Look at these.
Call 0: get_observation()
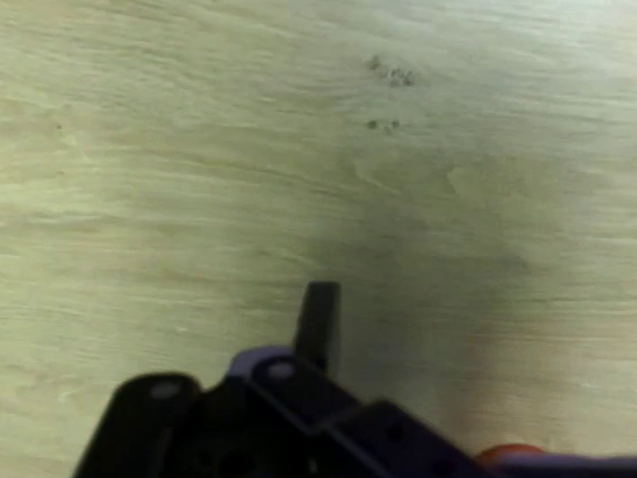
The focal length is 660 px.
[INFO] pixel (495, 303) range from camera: 35.5 centimetres
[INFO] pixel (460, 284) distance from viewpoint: 35.5 centimetres
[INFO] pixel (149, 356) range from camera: 40.3 centimetres
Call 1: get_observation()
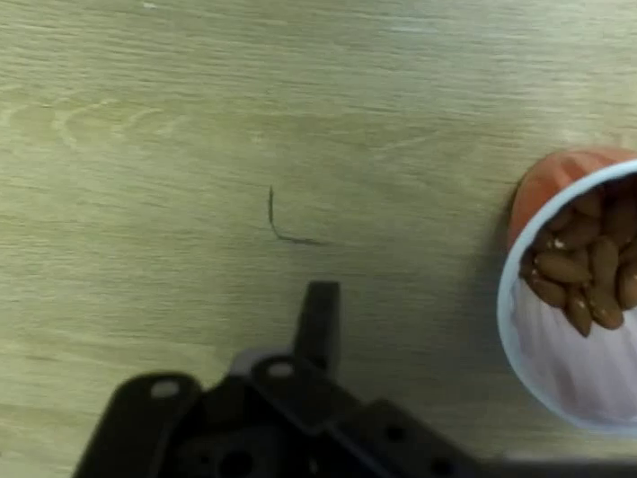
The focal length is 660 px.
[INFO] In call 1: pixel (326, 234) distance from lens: 33.1 centimetres
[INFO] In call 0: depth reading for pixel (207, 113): 35.2 centimetres
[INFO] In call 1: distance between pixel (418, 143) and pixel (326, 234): 6.5 centimetres
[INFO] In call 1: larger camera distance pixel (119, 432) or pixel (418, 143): pixel (418, 143)
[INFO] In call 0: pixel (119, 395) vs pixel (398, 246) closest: pixel (119, 395)
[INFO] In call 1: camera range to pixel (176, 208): 34.1 centimetres
